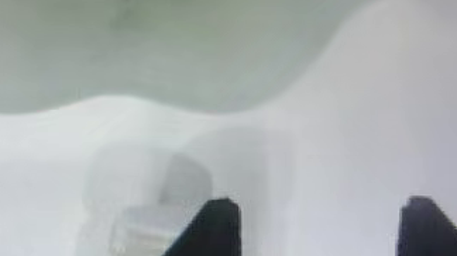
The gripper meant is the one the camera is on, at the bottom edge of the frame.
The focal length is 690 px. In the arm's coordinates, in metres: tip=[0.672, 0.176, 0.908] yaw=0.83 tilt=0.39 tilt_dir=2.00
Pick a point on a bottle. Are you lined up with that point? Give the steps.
Bottle: at (140, 221)
Where the gripper would land: (258, 147)
Gap right in the picture ≈ -0.038 m
Gap up in the picture ≈ -0.017 m
Picture right, in the arm's axes = (cos(yaw), sin(yaw)) = (cos(0.83), sin(0.83)) = (0.675, 0.738)
Picture up, in the arm's axes = (-sin(yaw), cos(yaw)) = (-0.738, 0.675)
Move = gap right * picture right + gap up * picture up = -0.038 * (0.675, 0.738) + (-0.017) * (-0.738, 0.675) = (-0.013, -0.040) m
New position = tip + move = (0.672, 0.176) + (-0.013, -0.040) = (0.659, 0.136) m
Length of the move = sqrt((-0.013)^2 + (-0.040)^2) = 0.042 m
Lined up (within 0.02 m)? 0.042 >= 0.02, so no
